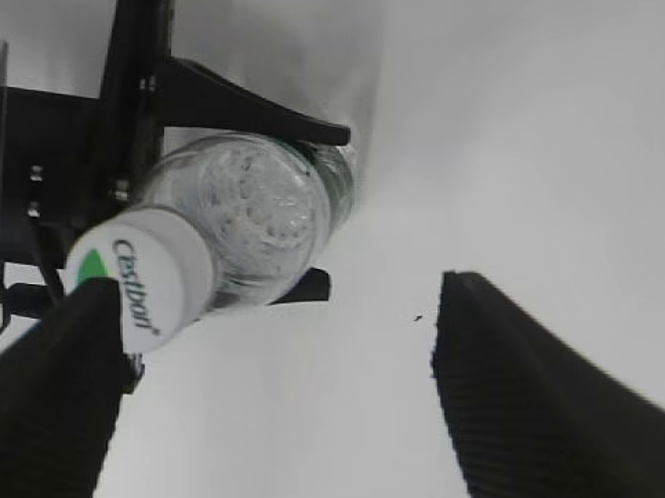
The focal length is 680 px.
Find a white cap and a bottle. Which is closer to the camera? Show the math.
White cap: pixel (148, 249), depth ≈ 15.4 cm
Bottle: pixel (236, 211), depth ≈ 21.9 cm
Depths: 15.4 < 21.9
Closer: white cap
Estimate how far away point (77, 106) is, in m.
0.233
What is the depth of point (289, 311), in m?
0.334
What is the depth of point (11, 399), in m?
0.080
